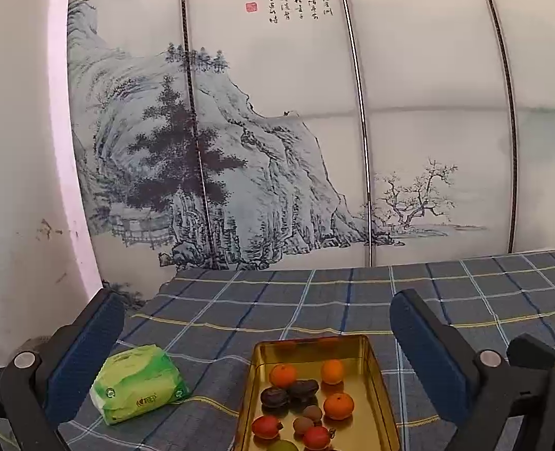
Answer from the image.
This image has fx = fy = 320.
| camera range gap point (57,152) over point (85,432) | 63.3 centimeters. |
| depth to point (471,1) | 65.8 centimeters. |
| point (274,257) distance from viewpoint | 98.3 centimeters. |
| direct distance point (165,184)–point (274,257) | 41.3 centimeters. |
